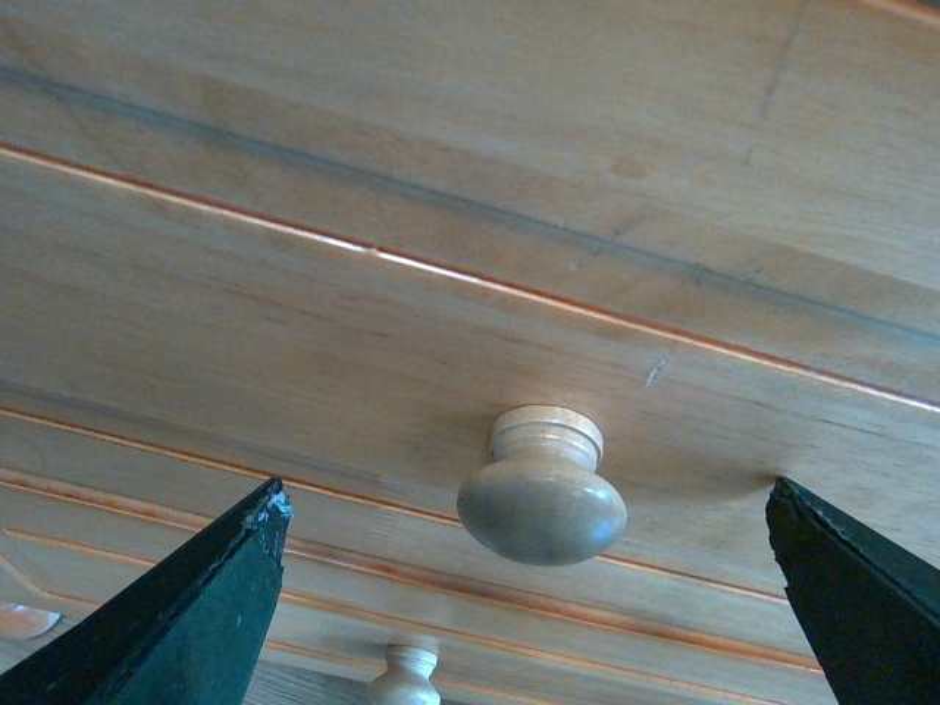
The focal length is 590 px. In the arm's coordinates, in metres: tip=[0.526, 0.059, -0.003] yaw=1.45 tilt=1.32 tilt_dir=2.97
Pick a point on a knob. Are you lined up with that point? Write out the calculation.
Knob: at (542, 498)
Where the gripper would land if it went straight down: (516, 490)
Error right in the image ≈ -0.002 m
Error up in the image ≈ -0.012 m
Image right, in the arm's axes = (cos(yaw), sin(yaw)) = (cos(1.45), sin(1.45)) = (0.121, 0.993)
Image up, in the arm's axes = (-sin(yaw), cos(yaw)) = (-0.993, 0.121)
Move = error right * image right + error up * image up = -0.002 * (0.121, 0.993) + (-0.012) * (-0.993, 0.121) = (0.012, -0.003) m
New position = tip + move = (0.526, 0.059) + (0.012, -0.003) = (0.538, 0.056) m
Length of the move = sqrt(0.012^2 + (-0.003)^2) = 0.012 m
Lined up (within 0.02 m)? 0.012 < 0.02, so yes
